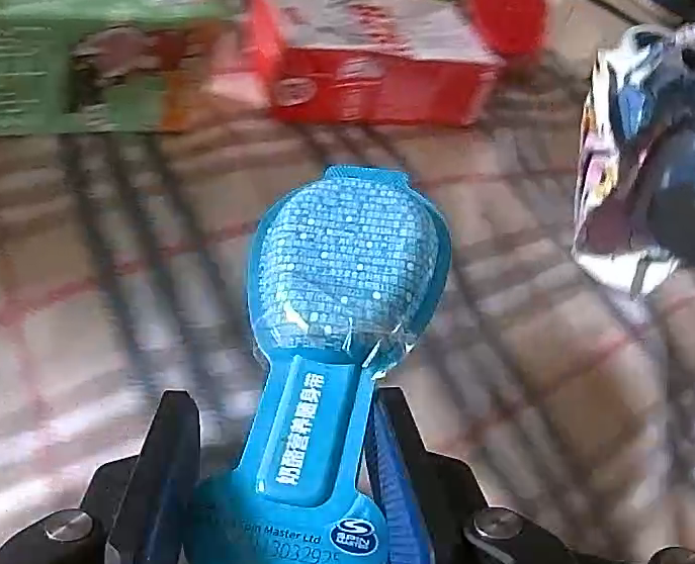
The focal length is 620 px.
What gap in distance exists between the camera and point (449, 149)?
232 mm

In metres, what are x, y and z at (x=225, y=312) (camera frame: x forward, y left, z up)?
(0.158, 0.031, -0.008)

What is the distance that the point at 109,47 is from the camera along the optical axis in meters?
0.158

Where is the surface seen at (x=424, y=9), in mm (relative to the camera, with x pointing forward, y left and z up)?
(239, -33, 110)

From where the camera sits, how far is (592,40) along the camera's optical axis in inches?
45.13

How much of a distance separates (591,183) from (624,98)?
28 millimetres

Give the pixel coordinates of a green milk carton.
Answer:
(73, 54)

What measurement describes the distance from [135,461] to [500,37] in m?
0.191

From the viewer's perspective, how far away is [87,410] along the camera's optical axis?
0.133 metres

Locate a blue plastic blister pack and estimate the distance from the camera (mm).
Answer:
[336, 286], 132 mm

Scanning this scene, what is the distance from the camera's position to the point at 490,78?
227 mm

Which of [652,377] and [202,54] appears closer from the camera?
[202,54]

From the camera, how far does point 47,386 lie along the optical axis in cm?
13.3

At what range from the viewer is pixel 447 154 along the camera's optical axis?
0.754ft

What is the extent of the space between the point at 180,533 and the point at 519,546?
0.053m

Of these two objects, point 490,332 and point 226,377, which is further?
point 490,332

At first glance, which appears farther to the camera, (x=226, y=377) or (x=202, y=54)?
(x=202, y=54)

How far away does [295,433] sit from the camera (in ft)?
0.376

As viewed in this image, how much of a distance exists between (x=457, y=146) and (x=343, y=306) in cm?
12.9

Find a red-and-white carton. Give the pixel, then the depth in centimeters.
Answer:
(366, 54), 20.5 centimeters
